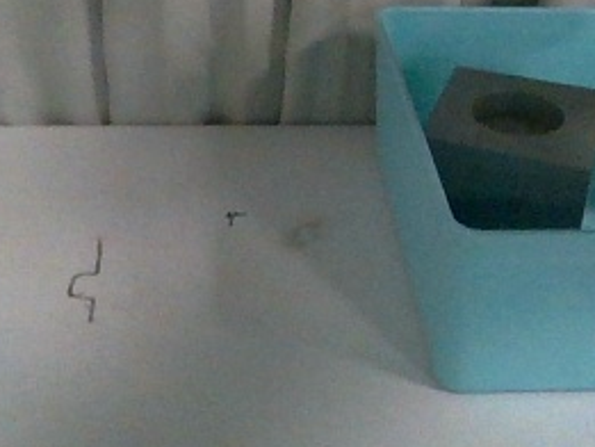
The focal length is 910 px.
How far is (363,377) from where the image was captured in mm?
454

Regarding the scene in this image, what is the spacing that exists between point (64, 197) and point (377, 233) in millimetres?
193

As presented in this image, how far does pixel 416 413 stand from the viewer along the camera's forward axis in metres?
0.437

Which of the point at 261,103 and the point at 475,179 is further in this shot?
the point at 261,103

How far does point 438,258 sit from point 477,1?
0.244 meters

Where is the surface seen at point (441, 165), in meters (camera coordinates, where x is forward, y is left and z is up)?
(0.480, -0.075, 0.031)

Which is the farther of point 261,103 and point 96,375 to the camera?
point 261,103

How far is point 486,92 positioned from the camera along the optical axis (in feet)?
1.684

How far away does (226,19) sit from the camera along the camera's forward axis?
58.4 cm

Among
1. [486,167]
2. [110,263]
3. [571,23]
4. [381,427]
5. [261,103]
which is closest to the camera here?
[381,427]

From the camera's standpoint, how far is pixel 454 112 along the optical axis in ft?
1.623

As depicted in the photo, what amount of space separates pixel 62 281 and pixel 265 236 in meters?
0.119

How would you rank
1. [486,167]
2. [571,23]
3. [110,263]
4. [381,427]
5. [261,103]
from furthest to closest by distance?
1. [261,103]
2. [571,23]
3. [110,263]
4. [486,167]
5. [381,427]

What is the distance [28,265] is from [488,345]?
10.01 inches

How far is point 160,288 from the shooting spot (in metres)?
0.498

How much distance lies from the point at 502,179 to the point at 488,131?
0.087 ft

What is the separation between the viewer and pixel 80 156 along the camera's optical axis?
0.597 meters

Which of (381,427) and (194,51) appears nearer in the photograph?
(381,427)

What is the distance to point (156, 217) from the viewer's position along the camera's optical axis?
0.546m

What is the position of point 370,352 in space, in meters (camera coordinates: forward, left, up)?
(0.468, -0.036, -0.064)

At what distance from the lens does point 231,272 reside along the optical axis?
0.511 m

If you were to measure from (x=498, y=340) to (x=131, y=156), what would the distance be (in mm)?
286

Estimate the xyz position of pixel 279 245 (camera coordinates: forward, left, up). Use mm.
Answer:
(532, 11, -12)
